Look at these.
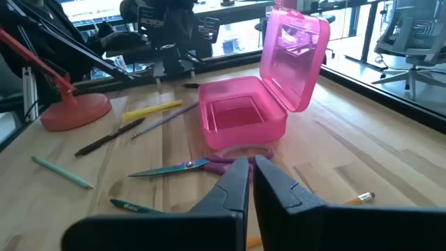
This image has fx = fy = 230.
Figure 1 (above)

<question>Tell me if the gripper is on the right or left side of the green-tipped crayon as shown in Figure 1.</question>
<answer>right</answer>
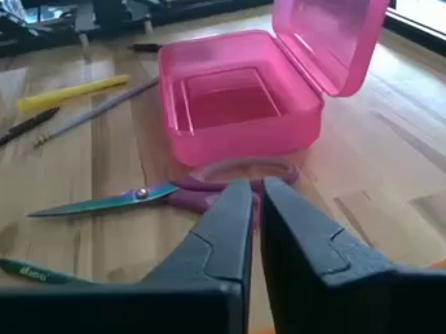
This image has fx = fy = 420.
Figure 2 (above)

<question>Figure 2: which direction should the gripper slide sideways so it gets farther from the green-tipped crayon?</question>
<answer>right</answer>
